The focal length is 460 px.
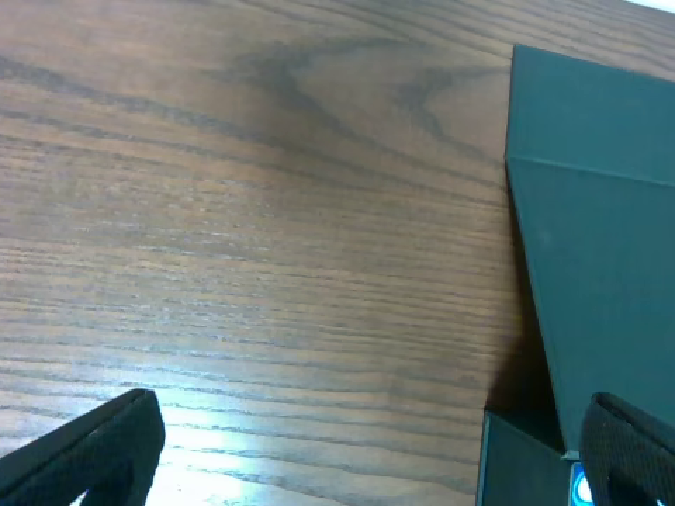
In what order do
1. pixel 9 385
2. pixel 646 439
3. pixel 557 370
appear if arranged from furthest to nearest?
pixel 9 385, pixel 557 370, pixel 646 439

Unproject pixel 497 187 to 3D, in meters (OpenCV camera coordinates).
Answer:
(0.105, -0.043, 0.293)

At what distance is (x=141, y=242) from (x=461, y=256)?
18.9 centimetres

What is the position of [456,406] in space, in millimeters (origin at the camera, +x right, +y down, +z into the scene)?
(75, 97, 283)

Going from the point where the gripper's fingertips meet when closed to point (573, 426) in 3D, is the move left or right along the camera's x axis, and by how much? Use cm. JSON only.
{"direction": "right", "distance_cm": 10.7}

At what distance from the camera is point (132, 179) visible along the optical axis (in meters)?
0.26

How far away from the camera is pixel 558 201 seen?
28.3cm

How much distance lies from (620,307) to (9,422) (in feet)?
1.10

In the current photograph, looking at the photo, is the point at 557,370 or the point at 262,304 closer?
the point at 557,370

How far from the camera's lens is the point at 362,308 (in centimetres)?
27.6

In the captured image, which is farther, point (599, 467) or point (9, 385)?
point (9, 385)

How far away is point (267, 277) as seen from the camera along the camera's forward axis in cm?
26.8

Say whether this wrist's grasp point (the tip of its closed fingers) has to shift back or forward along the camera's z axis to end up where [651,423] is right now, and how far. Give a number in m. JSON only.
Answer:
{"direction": "back", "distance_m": 0.022}

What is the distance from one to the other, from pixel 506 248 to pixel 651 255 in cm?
9.0

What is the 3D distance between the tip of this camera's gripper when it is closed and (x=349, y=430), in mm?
191

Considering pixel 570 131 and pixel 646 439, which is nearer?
pixel 646 439

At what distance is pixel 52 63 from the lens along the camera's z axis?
254mm

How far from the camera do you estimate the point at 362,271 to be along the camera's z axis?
27.7cm

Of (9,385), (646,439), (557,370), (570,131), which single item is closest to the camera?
(646,439)

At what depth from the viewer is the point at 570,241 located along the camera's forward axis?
0.27 metres

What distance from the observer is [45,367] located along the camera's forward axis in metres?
0.25

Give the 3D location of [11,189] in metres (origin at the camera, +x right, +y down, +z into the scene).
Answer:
(-0.170, -0.033, 0.248)

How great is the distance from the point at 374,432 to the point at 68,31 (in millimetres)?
284

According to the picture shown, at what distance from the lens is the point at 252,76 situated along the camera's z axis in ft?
0.89

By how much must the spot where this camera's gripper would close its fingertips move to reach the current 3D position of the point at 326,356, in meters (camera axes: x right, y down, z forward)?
(-0.011, 0.027, 0.176)

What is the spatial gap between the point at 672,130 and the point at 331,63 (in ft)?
0.83
